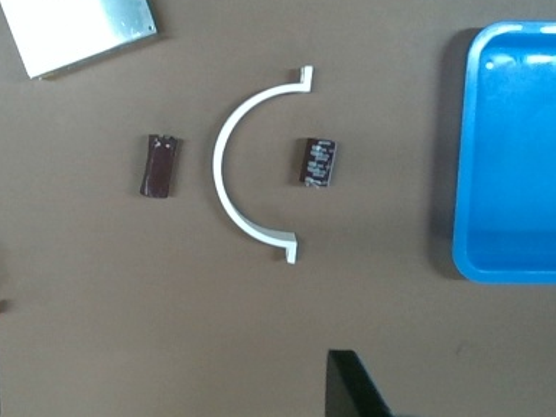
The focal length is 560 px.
need to line the fingers up with the white arc-shaped bracket at (280, 238), which way, left or right?
right
Along the direction of approach, how far does the white arc-shaped bracket at (280, 238) lie ahead of the tips? (Unit: centimeters)
40.5 cm
